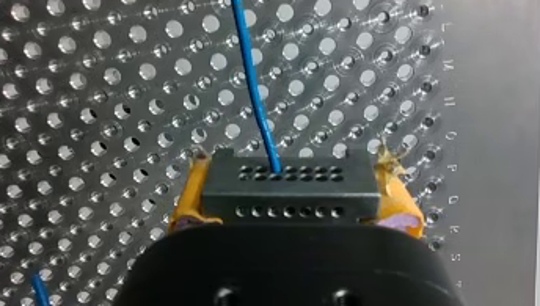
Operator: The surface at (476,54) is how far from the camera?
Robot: The surface at (476,54) appears at a camera distance of 25 centimeters.
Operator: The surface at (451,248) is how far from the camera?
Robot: The surface at (451,248) appears at a camera distance of 29 centimeters.
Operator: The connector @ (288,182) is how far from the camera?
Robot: The connector @ (288,182) appears at a camera distance of 12 centimeters.
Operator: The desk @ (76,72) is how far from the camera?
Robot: The desk @ (76,72) appears at a camera distance of 27 centimeters.
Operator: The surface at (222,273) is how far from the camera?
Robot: The surface at (222,273) appears at a camera distance of 8 centimeters.
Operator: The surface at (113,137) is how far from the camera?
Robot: The surface at (113,137) appears at a camera distance of 28 centimeters.
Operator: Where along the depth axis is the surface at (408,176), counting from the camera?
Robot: From the viewpoint of this photo, the surface at (408,176) is 28 centimeters away.
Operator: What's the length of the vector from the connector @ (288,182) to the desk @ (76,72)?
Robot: The connector @ (288,182) and the desk @ (76,72) are 19 centimeters apart.
